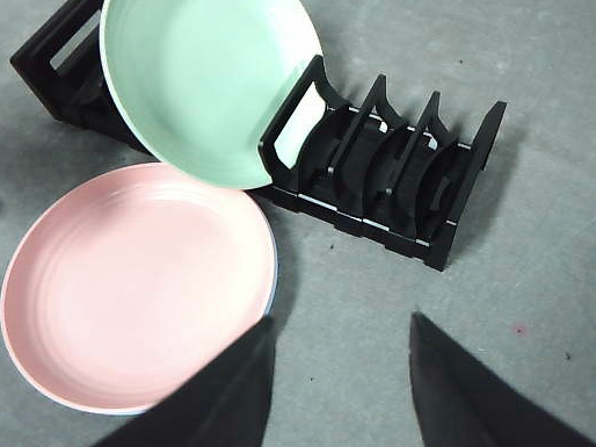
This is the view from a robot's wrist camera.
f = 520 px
1. Which way to the pink plate at column 133, row 276 from the tool tip, left or right?
Left.
2. By how much should the gripper move forward to bring its tips level with the pink plate at column 133, row 276?
26.9cm.
